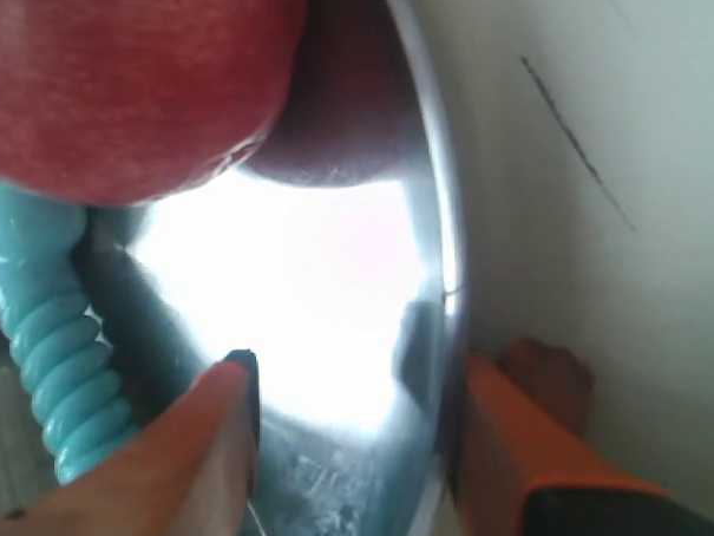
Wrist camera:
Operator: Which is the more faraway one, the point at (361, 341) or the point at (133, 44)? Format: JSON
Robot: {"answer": "point at (361, 341)"}
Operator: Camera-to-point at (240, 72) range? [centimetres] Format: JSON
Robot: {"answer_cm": 10.0}
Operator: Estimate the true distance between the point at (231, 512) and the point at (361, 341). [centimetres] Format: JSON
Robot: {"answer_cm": 4.5}
